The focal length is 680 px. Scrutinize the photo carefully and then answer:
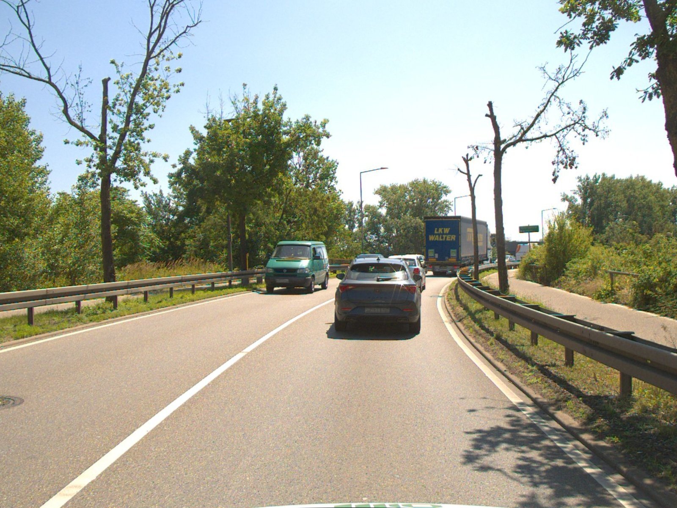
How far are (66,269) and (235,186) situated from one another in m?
7.69

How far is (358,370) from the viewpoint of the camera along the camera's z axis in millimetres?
9299

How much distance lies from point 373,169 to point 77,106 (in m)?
42.8

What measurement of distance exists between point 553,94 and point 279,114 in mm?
15785

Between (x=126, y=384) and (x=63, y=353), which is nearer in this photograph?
(x=126, y=384)

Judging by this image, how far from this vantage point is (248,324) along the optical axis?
49.1ft

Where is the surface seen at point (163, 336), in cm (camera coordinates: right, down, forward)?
(-323, 144, 1264)

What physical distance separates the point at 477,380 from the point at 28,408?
5.10m

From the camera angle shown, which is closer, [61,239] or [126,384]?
[126,384]

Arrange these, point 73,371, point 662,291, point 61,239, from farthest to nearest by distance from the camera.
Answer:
point 61,239 > point 662,291 > point 73,371

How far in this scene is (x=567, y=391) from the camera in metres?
7.14

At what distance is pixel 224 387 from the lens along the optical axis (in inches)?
309

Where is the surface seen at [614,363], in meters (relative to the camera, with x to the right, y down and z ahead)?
(2.61, 0.99, 6.42)

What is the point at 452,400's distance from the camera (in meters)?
7.37

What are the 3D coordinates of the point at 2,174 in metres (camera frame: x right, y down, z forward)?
(-9.46, -2.13, 19.42)

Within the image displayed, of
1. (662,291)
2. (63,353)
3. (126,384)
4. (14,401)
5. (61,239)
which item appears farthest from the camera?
(61,239)

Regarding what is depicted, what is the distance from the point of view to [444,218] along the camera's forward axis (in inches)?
1844

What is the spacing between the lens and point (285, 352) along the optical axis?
11015 millimetres

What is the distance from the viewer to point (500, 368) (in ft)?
30.5

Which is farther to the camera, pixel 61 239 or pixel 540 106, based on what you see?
pixel 61 239

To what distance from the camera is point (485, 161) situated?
18282mm

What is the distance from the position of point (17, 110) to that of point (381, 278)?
14.1m

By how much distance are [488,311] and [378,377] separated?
8105mm
